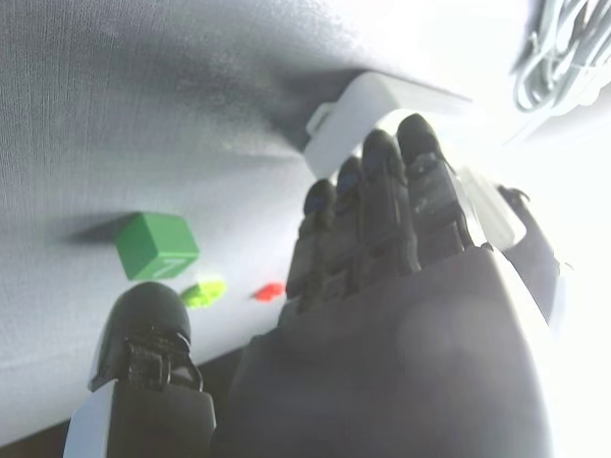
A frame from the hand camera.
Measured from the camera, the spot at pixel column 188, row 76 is 0.134 meters away.
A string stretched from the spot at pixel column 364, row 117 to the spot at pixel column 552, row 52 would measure 0.153 meters.
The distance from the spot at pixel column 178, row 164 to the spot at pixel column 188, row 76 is 0.050 meters.
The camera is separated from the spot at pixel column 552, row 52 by 0.212 meters.
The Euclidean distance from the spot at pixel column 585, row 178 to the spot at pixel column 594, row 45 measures 0.338 meters.
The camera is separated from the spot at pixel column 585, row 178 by 0.453 meters.
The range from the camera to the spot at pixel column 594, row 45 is 0.199 meters.
